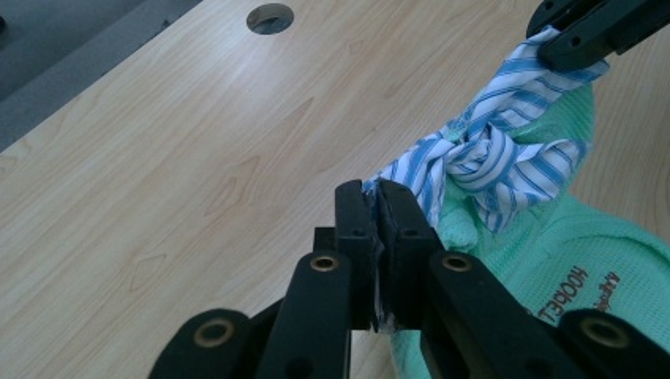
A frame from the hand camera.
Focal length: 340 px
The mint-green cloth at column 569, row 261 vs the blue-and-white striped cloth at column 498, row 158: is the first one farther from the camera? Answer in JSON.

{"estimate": true}

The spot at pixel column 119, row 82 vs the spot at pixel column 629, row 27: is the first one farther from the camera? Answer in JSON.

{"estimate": true}

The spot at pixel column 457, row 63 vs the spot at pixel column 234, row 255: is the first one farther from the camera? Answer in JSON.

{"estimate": true}

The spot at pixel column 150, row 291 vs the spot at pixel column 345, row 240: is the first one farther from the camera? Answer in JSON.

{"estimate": true}

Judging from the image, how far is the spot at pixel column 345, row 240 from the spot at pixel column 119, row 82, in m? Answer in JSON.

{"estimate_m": 0.335}

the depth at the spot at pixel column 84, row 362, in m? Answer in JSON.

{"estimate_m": 0.211}

